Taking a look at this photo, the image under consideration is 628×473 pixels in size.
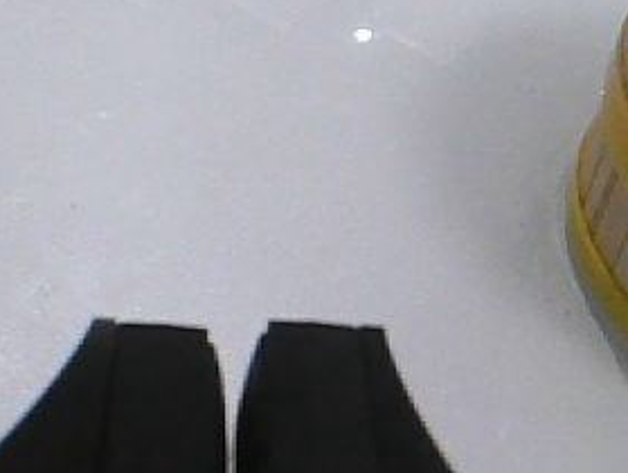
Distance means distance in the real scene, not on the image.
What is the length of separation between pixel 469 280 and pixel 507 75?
0.138m

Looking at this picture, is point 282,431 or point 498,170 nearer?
point 282,431

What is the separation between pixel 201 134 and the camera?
486mm

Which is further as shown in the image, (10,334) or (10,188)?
(10,188)

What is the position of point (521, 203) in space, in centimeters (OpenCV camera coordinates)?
(8.7, -1.4, 47.6)

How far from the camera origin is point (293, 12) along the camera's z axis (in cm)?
55.4

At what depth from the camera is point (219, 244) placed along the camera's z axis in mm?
442

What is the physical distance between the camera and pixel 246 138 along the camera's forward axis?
1.597 ft

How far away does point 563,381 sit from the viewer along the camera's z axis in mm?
415

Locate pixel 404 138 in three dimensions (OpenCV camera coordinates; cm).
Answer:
(4.0, -4.4, 49.8)

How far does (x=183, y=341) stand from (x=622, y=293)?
336mm

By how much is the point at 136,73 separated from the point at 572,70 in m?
0.212

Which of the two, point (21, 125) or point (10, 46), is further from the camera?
point (10, 46)

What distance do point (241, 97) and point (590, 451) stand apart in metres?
0.217

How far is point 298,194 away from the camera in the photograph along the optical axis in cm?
46.6

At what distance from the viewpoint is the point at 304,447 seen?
96mm

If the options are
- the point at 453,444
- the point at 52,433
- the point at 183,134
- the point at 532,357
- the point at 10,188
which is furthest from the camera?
the point at 183,134

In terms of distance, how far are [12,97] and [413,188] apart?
0.603 feet

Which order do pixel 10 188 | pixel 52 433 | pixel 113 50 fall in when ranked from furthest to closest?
pixel 113 50 > pixel 10 188 > pixel 52 433

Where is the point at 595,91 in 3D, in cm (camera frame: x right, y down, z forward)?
(13.4, -7.0, 53.5)

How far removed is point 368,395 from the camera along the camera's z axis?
4.13 inches

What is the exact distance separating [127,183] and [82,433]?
0.372m

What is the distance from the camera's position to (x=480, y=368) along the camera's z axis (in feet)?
1.361
